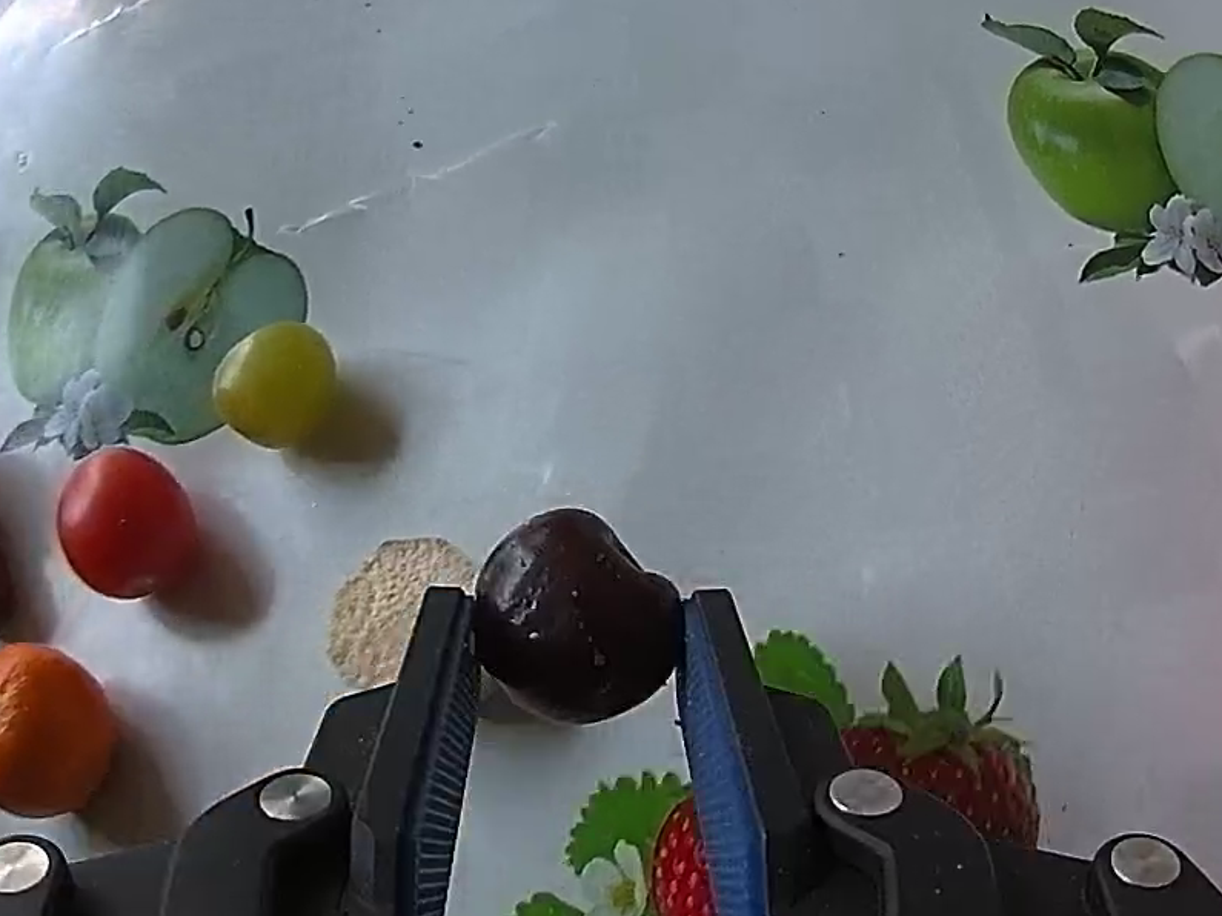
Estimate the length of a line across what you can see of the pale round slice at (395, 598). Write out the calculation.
Actual size: about 2.9 cm
Endpoints: (336, 667), (446, 541)
Size in pixels = sqrt((446 - 336)^2 + (667 - 541)^2) = 167 px
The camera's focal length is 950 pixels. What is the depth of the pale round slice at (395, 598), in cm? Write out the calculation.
Distance = focal length * actual size / size in pixels = 950 * 2.9 / 167 = 16.5 cm
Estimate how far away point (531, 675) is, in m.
0.12
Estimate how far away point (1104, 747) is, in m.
0.12
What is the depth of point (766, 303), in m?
0.18
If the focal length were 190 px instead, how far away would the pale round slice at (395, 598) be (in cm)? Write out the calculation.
Distance = focal length * actual size / size in pixels = 190 * 2.9 / 167 = 3.3 cm
